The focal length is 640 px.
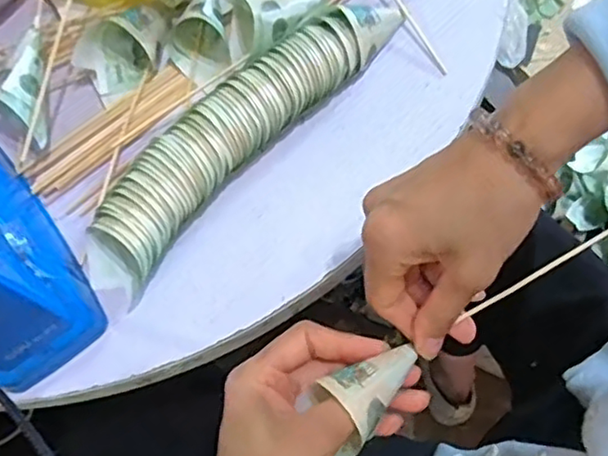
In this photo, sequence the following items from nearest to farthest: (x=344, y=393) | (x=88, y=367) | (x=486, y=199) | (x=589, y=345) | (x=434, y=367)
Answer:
1. (x=486, y=199)
2. (x=344, y=393)
3. (x=88, y=367)
4. (x=589, y=345)
5. (x=434, y=367)

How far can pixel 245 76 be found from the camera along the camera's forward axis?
40.5 cm

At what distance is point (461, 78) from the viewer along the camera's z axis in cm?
43.0

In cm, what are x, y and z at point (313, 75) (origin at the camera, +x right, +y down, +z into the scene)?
(0.7, -9.3, 40.8)

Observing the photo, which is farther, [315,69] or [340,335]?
[315,69]

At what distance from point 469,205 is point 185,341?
195 mm

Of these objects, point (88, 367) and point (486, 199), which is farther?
point (88, 367)

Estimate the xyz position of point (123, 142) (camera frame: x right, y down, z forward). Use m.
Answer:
(-0.115, -0.054, 0.431)

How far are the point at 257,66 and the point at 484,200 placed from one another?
0.189m

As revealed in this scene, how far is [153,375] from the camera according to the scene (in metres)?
0.383

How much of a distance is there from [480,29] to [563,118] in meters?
0.196

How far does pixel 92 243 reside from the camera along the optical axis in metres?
0.398

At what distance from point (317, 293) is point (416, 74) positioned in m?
0.162

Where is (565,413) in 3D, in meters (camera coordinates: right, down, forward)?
(0.178, 0.126, 0.411)

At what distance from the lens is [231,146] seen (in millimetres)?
396

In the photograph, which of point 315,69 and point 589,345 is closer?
point 315,69

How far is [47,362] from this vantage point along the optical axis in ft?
1.221

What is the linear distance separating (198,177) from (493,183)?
0.607 ft

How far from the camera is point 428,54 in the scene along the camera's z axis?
436 mm

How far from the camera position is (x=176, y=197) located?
38.5 centimetres

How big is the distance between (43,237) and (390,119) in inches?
8.99

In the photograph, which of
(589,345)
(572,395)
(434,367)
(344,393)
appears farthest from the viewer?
(434,367)

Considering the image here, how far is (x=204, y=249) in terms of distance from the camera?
40.8cm
